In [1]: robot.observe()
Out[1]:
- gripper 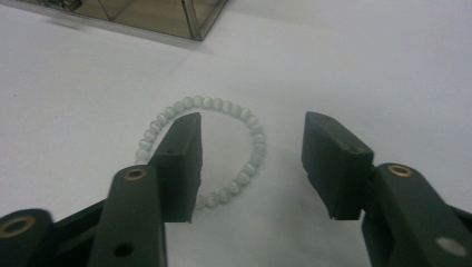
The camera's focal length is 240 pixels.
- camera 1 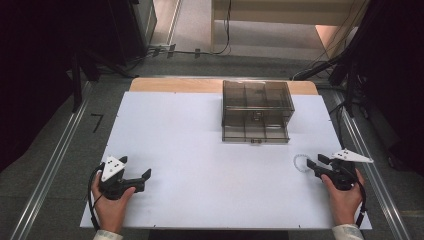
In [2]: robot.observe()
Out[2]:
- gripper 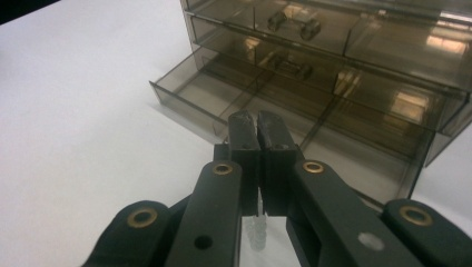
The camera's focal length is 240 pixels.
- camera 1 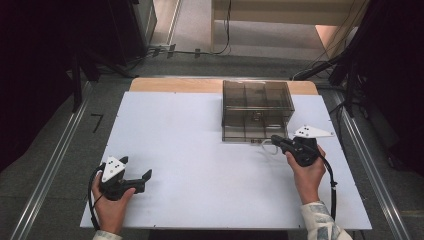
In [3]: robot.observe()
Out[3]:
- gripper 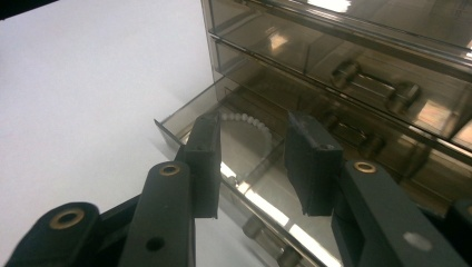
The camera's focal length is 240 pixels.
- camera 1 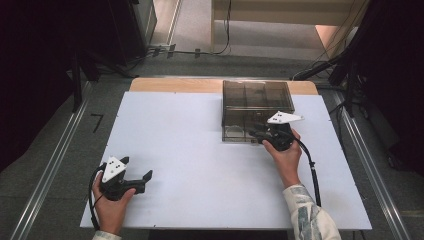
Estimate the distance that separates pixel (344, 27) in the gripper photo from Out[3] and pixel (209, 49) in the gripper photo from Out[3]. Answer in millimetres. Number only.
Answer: 105
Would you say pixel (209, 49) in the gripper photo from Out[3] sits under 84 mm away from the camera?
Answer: No.
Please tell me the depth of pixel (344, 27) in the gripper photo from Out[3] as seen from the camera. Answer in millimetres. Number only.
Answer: 105
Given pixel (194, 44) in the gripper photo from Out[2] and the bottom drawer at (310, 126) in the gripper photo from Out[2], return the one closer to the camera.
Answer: bottom drawer at (310, 126) in the gripper photo from Out[2]
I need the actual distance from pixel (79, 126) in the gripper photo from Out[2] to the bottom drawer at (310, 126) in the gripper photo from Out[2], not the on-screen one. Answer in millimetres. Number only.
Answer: 226
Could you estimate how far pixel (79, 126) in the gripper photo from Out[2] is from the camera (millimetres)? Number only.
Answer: 242
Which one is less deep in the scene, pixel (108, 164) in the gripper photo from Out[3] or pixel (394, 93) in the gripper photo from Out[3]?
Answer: pixel (394, 93) in the gripper photo from Out[3]
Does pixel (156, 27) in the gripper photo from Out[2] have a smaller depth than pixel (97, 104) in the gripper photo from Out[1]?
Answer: No.
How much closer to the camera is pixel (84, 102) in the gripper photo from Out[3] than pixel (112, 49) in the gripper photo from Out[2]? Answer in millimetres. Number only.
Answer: 91
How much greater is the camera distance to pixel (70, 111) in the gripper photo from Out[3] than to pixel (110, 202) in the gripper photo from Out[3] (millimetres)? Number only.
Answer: 61
